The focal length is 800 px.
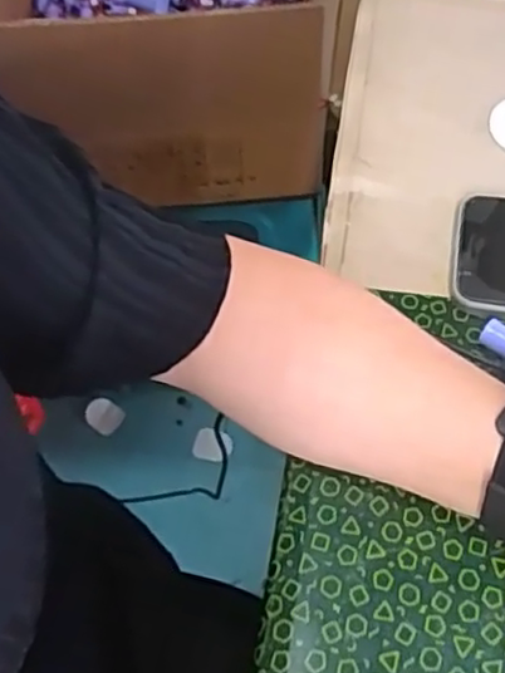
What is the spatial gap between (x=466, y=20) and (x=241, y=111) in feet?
0.76

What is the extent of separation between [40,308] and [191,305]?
67 millimetres

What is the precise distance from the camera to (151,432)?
1.20 metres

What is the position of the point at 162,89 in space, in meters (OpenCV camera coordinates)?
(-0.075, -0.206, 0.655)

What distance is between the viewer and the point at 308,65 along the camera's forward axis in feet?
2.09

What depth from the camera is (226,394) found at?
0.37 metres

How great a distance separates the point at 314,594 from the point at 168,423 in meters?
0.87

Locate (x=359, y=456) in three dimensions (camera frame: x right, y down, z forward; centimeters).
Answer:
(4.6, 5.0, 33.9)

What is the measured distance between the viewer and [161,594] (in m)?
0.54

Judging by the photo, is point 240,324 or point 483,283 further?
point 483,283

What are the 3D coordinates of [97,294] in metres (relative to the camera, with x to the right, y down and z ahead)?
(-0.061, -0.017, 0.324)

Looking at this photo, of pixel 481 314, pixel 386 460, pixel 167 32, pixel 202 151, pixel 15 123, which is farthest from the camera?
pixel 202 151

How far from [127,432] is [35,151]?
0.93 meters

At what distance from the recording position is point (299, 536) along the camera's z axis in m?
0.36

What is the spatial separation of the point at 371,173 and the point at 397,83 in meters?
0.07

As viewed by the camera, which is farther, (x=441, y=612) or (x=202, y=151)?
(x=202, y=151)

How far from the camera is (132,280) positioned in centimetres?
33.2

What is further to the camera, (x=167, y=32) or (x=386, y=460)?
(x=167, y=32)

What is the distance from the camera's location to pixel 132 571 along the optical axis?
540mm

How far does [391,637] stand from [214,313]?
15.6 centimetres

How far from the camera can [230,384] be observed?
1.199 feet

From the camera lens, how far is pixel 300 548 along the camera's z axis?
1.170 ft

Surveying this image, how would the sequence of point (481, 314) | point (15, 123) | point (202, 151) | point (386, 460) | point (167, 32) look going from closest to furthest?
point (15, 123) < point (386, 460) < point (481, 314) < point (167, 32) < point (202, 151)
